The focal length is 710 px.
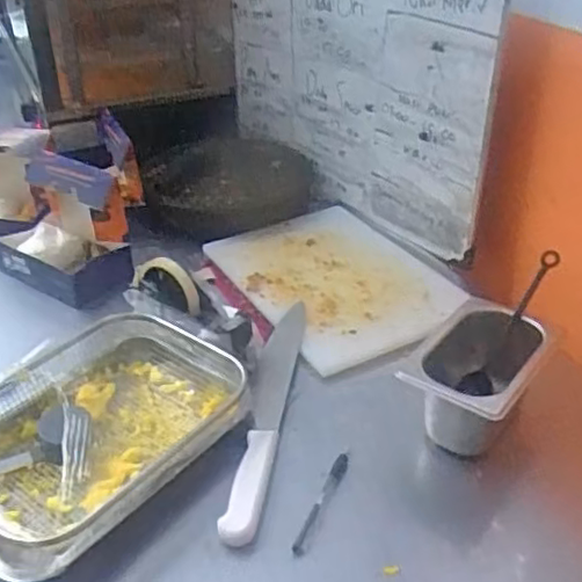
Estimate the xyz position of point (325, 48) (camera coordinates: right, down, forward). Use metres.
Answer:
(0.054, -0.384, 1.109)

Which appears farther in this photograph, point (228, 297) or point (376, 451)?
point (228, 297)

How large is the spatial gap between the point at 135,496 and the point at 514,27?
2.298 feet

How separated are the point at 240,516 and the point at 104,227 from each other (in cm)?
49.5

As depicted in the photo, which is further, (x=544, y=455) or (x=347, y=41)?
(x=347, y=41)

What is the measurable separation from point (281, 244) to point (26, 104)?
0.88 meters

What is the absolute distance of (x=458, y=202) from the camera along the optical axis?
1011mm

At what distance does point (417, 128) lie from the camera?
1.02m

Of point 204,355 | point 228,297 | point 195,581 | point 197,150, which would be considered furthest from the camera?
point 197,150

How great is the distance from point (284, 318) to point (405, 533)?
338mm

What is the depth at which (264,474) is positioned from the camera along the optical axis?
2.311ft

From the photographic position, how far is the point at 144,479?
0.64 meters

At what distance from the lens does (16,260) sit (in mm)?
995

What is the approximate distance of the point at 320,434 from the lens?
2.502 feet

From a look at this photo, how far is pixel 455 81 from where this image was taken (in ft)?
3.13

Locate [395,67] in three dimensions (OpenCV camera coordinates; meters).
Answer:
(0.152, -0.324, 1.022)

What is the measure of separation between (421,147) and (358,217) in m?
0.18

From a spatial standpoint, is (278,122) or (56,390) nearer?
(56,390)

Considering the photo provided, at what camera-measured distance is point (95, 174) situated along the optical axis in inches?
38.70

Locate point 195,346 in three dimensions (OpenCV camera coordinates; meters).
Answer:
(-0.109, 0.062, 0.807)

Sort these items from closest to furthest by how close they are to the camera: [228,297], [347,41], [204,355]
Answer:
1. [204,355]
2. [228,297]
3. [347,41]

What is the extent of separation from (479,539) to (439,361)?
0.666ft

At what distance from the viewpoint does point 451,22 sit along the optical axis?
0.92 metres
